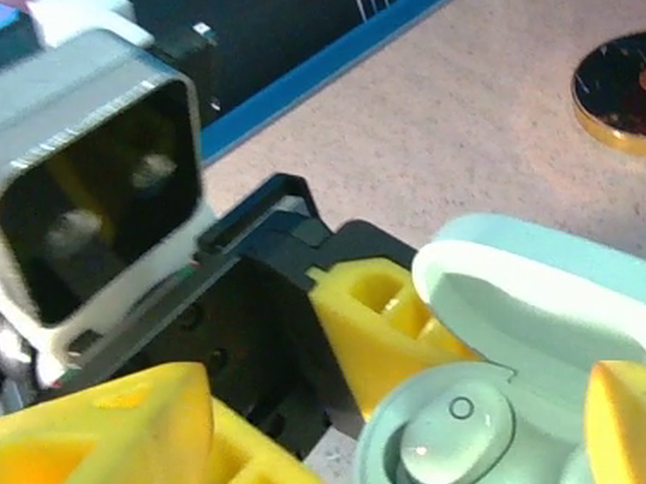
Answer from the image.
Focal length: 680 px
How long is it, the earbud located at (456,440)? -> roughly 0.9 inches
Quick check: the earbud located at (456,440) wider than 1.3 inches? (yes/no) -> no
